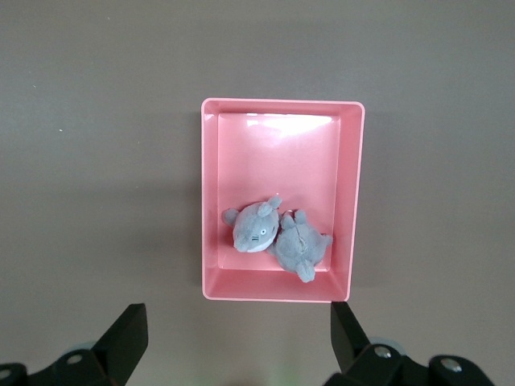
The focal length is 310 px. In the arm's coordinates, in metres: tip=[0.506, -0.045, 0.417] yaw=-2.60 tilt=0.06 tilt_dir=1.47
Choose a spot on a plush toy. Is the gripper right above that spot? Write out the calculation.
Plush toy: pixel (273, 234)
Going straight down, the gripper lands at: (259, 189)
Offset right in the picture: about 0.025 m
Offset up in the picture: about -0.069 m
Picture right, in the arm's axes = (cos(yaw), sin(yaw)) = (cos(-2.60), sin(-2.60)) = (-0.857, -0.516)
Picture up, in the arm's axes = (-sin(yaw), cos(yaw)) = (0.516, -0.857)
Move = offset right * picture right + offset up * picture up = 0.025 * (-0.857, -0.516) + (-0.069) * (0.516, -0.857) = (-0.057, 0.046) m
Target = tip + move = (0.506, -0.045) + (-0.057, 0.046) = (0.449, 0.001) m
Length of the move = sqrt((-0.057)^2 + 0.046^2) = 0.073 m
Lined up (within 0.02 m)? 0.073 >= 0.02, so no
